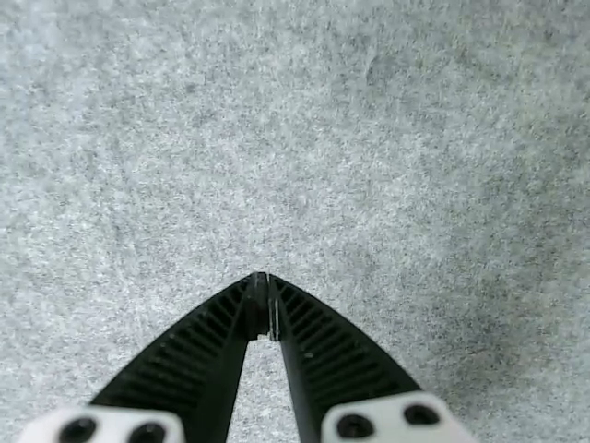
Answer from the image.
Q1. Which is closest to the camera between the point at (64, 401) and the point at (201, 60)?
[A] the point at (64, 401) [B] the point at (201, 60)
A1. B

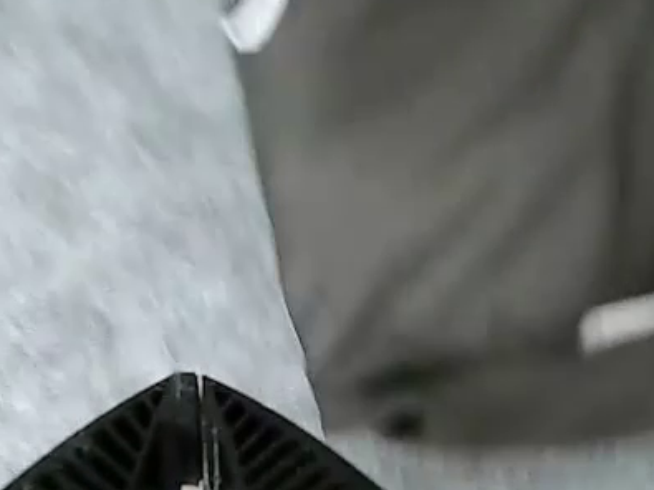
Q2. Which is closest to the camera between the point at (399, 444) and the point at (2, 260)?
[A] the point at (399, 444) [B] the point at (2, 260)
A2. B

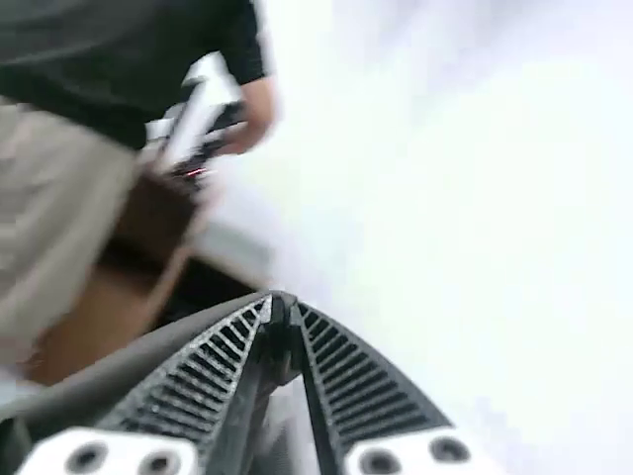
Q3. Which is closest to the camera between the point at (308, 256) and the point at (202, 447)?
[A] the point at (202, 447) [B] the point at (308, 256)
A3. A

